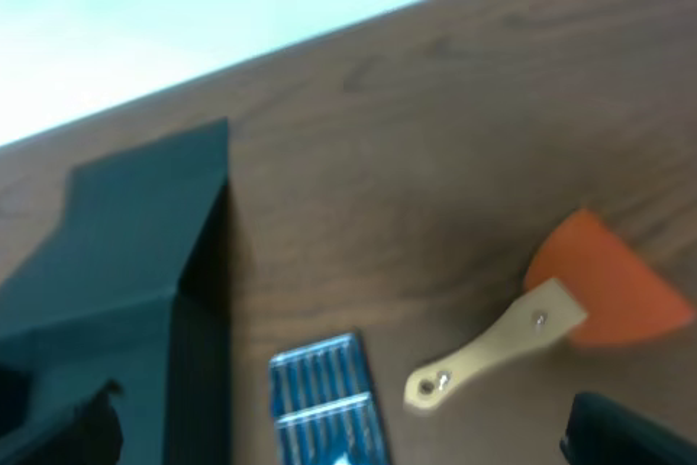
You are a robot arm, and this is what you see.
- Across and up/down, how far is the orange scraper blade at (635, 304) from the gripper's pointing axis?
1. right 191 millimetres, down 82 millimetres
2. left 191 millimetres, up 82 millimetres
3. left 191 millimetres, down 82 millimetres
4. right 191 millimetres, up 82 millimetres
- 1. right 191 millimetres, down 82 millimetres
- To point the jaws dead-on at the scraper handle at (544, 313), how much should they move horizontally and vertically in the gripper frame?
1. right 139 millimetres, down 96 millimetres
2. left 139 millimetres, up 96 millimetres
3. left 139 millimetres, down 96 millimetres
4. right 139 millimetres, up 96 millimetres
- 1. right 139 millimetres, down 96 millimetres
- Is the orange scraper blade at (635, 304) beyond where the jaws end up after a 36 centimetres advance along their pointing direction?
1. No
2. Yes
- 1. No
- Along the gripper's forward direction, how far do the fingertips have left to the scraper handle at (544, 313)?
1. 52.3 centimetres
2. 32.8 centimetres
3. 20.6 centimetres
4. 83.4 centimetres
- 3. 20.6 centimetres
